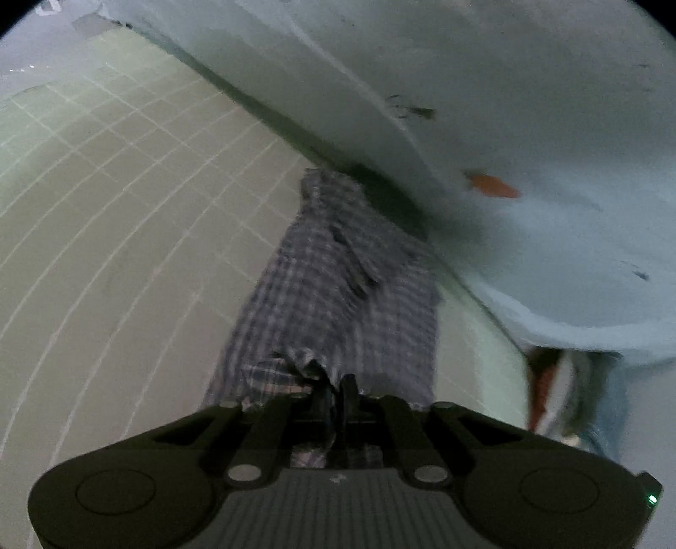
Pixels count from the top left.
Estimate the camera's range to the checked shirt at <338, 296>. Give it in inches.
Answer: 11.4 inches.
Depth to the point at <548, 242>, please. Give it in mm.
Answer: 364 millimeters.
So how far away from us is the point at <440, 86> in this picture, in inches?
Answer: 10.3 inches.
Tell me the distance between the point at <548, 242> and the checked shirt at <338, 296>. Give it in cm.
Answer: 31.0 centimeters.
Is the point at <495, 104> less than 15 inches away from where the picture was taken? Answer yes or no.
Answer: Yes.
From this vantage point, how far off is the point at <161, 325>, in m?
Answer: 0.198 meters.
